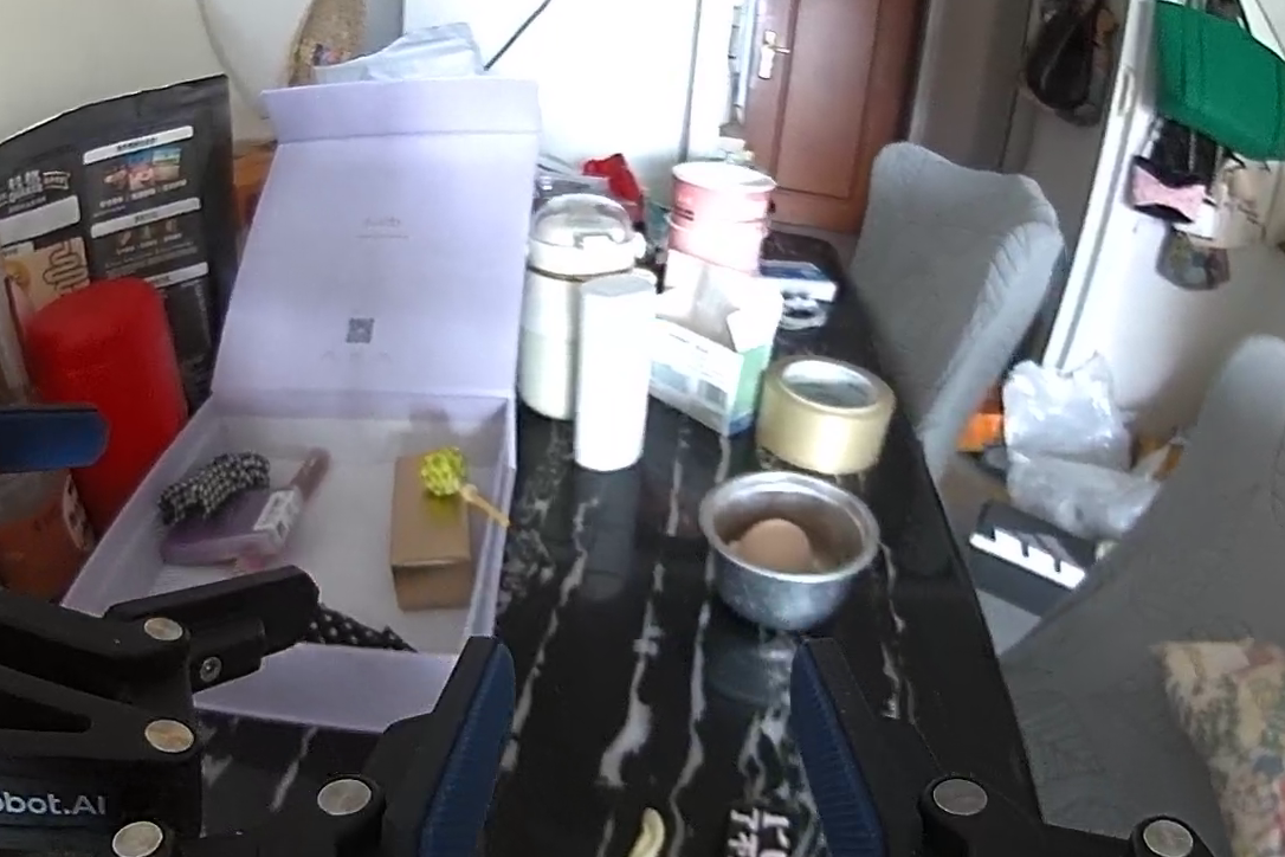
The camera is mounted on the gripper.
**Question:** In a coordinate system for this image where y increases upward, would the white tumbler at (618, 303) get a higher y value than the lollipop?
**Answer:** yes

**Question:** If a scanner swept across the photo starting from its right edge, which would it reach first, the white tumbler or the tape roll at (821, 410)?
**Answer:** the tape roll

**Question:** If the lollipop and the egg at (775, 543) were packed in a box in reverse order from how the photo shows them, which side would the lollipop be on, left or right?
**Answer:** right

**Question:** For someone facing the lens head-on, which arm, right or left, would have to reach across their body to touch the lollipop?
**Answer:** left

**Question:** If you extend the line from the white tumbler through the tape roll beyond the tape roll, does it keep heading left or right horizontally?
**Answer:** right

